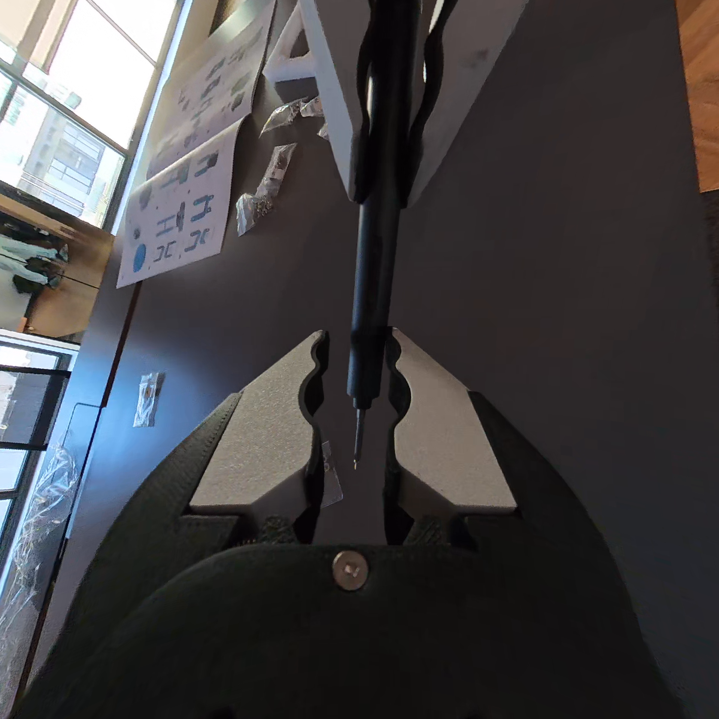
**How far does the slim black pen-shaped screwdriver at (375,272) lie from the point of view of this shot (meters)? A rough figure will do. Use a full sentence.**
The estimated depth of the slim black pen-shaped screwdriver at (375,272) from the camera is 0.12 m.

**From this vantage point, how far off is the open instruction booklet at (182,194) (meters)? A rough figure will do. Use a full sentence.**
Along the camera's viewing axis, the open instruction booklet at (182,194) is 0.43 m out.

**Guess how far the dark table at (545,311) is from the lens. [meters] A rough figure will do. Use a full sentence.**
Seen from the camera, the dark table at (545,311) lies at a depth of 0.16 m.

**Camera distance of the surface at (419,236) (meters)? A rough figure will do. Use a full sentence.**
In this image, the depth of the surface at (419,236) is roughly 0.22 m.

**I'd like the distance from the camera to the surface at (615,463). [meters] A rough figure will do. Use a full sentence.**
The surface at (615,463) has a depth from the camera of 0.13 m.

**Estimate the camera's range to the surface at (556,475). [meters] A rough figure will do. Use a full sentence.**
The distance from the camera to the surface at (556,475) comes out to 0.07 m.

**In this image, which is closer: the surface at (700,322) or the surface at (62,528)? Use a full sentence.**
Depth-wise, of the surface at (700,322) and the surface at (62,528), the nearer is the surface at (700,322).

**Do you think the surface at (448,518) or the surface at (253,14) is closer to the camera? Use a full sentence.**
Of the surface at (253,14) and the surface at (448,518), the one nearer the lens is the surface at (448,518).

